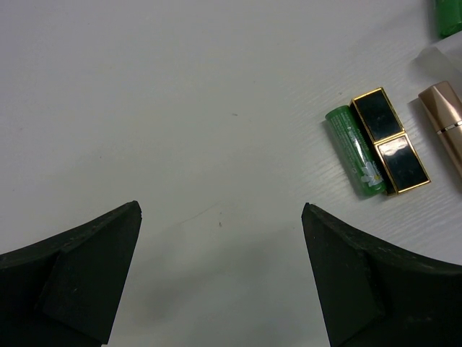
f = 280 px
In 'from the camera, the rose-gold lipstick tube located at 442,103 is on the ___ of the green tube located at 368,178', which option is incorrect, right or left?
left
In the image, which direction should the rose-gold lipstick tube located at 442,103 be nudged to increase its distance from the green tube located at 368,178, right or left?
right
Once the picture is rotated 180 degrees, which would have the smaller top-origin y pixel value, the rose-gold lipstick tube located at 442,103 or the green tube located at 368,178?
the green tube
